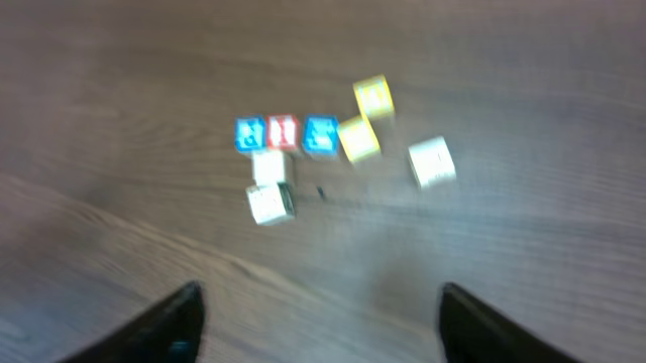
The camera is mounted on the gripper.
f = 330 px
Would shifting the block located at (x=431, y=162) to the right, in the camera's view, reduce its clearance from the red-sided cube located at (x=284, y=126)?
No.
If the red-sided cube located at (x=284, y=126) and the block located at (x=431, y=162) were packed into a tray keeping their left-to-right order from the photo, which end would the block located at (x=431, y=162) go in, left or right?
Right.
